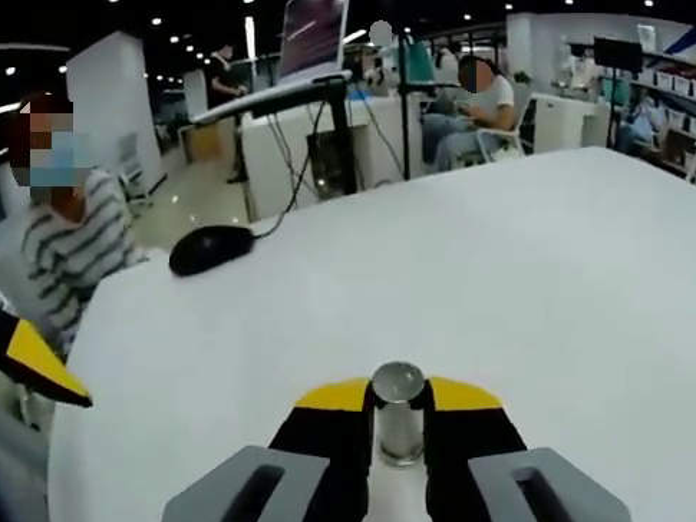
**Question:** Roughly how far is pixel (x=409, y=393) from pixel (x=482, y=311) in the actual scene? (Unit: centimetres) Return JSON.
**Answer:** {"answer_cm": 13.4}

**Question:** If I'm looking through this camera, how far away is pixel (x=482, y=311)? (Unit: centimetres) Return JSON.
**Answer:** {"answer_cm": 21.2}

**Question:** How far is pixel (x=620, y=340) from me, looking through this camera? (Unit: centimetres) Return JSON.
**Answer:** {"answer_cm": 15.1}

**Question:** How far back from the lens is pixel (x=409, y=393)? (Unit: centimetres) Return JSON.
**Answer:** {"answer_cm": 10.4}

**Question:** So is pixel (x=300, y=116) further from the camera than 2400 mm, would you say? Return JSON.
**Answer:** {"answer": false}

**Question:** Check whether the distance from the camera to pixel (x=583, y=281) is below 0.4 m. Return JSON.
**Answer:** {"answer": true}

